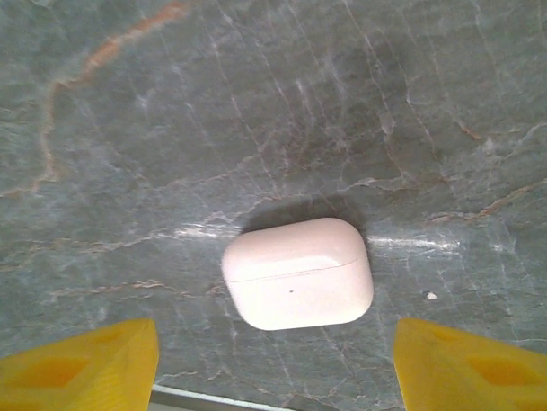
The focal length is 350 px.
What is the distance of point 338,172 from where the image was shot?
138 millimetres

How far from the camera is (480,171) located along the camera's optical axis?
126mm

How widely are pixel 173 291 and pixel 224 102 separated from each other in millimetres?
98

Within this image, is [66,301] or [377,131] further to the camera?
[66,301]

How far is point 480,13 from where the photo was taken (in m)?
0.11

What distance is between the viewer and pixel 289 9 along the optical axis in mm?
124

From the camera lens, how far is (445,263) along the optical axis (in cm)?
14.0

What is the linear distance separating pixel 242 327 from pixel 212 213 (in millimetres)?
61

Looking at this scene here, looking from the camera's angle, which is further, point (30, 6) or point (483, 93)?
point (30, 6)

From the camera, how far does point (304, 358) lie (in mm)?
172

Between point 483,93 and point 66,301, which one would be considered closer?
point 483,93

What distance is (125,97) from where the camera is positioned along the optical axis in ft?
0.49

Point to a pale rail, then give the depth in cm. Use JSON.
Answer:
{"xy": [207, 405], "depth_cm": 19.9}

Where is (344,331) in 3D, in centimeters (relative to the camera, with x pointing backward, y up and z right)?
(-16.1, -5.8, 3.3)

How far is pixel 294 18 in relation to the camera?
4.90 inches

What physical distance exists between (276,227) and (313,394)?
9.5 cm

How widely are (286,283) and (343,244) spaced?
0.090 feet

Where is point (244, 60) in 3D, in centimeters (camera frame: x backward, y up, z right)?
(-13.3, 5.5, -1.1)
